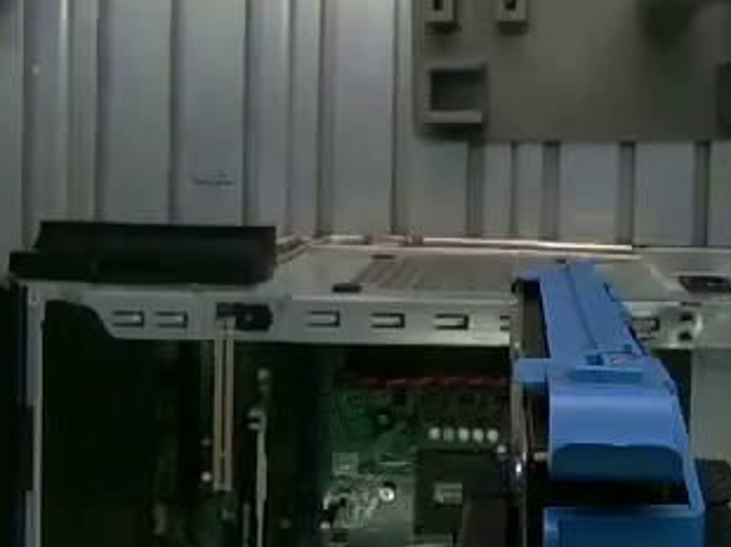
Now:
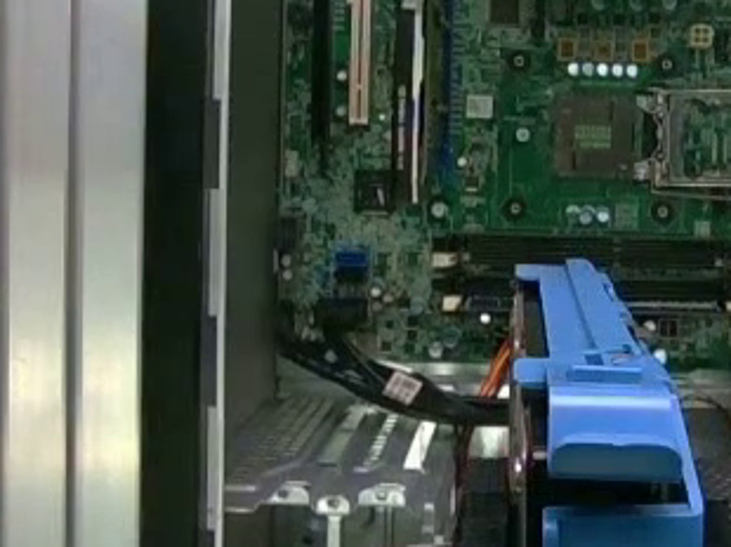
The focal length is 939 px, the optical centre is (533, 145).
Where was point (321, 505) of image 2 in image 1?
out of view
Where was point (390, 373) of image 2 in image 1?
out of view
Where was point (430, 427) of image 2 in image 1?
out of view
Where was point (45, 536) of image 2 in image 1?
out of view
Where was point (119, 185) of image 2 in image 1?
out of view
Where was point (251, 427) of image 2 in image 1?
out of view
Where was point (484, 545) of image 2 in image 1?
on the gripper
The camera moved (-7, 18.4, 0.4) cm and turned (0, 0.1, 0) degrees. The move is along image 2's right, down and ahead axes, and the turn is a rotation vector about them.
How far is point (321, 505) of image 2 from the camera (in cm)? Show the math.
Same point in image 1: out of view, so can't triangulate
Depth by eye ≈ 33.8 cm
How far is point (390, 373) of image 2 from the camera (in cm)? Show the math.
Same point in image 1: out of view, so can't triangulate
Depth by eye ≈ 41.8 cm
